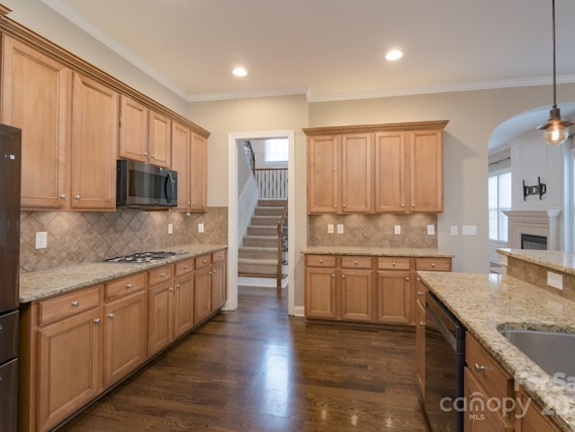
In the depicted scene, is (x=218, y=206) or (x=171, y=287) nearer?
(x=171, y=287)

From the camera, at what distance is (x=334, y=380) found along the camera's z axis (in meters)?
2.61

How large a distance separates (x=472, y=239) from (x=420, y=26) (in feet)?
8.88

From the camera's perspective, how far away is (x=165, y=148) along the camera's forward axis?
353 centimetres

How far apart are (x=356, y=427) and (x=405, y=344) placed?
154 cm

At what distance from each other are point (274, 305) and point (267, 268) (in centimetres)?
132

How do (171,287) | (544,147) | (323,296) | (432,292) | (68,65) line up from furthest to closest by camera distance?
(544,147)
(323,296)
(171,287)
(68,65)
(432,292)

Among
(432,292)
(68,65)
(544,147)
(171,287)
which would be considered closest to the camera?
(432,292)

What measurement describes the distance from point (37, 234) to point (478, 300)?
122 inches

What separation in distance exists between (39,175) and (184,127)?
2019 millimetres

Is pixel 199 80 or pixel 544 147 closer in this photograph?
pixel 199 80

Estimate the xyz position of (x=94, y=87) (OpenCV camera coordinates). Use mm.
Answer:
(-1600, -1066, 2566)

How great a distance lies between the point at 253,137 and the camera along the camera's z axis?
14.4 ft

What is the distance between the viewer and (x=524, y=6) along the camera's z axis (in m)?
2.53

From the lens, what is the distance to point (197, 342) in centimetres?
341

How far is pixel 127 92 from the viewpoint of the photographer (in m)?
2.92

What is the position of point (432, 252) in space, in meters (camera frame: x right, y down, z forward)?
(1.84, 0.46, 3.82)

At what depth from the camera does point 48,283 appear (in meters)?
2.03

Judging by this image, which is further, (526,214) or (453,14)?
(526,214)

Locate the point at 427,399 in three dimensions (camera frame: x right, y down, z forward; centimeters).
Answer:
(90, 118, 193)

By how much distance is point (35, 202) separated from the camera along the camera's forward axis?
6.91ft

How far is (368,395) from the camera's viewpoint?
241 cm

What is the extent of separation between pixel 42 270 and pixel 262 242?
457 cm
